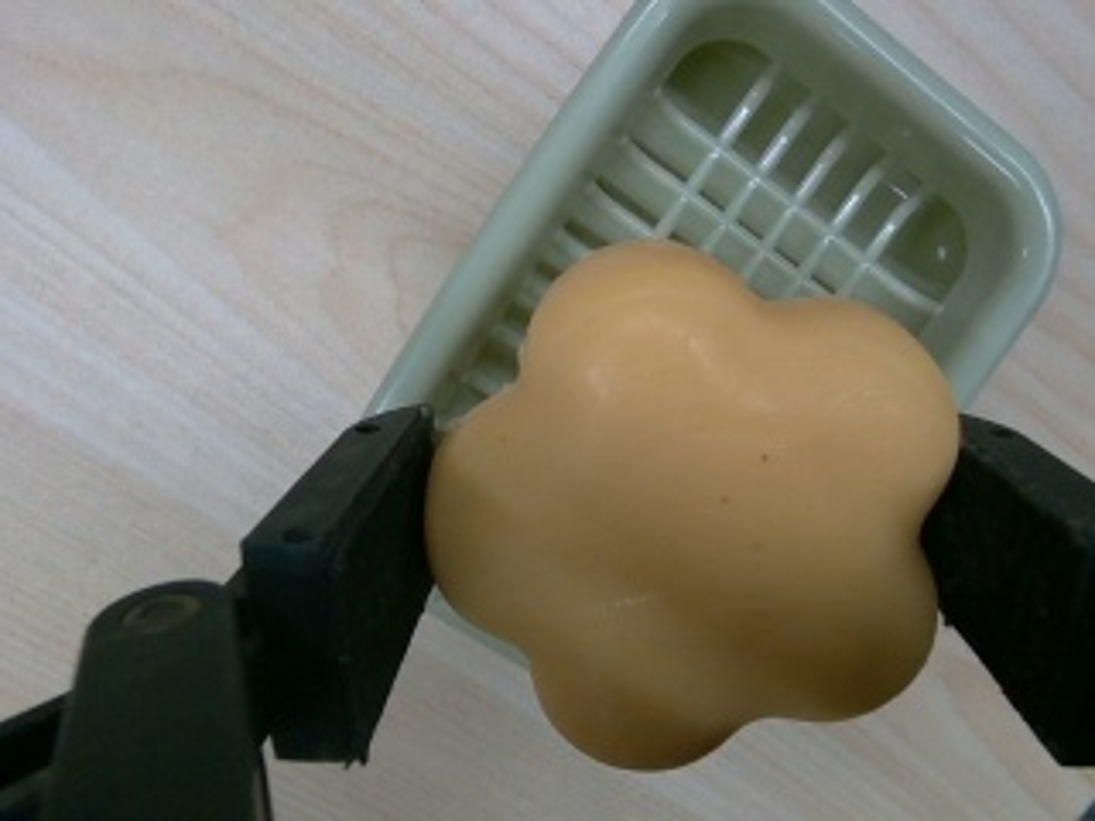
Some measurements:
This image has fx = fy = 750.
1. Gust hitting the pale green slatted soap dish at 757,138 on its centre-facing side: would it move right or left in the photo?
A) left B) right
B)
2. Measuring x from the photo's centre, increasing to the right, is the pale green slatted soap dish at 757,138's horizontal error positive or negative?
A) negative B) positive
B)
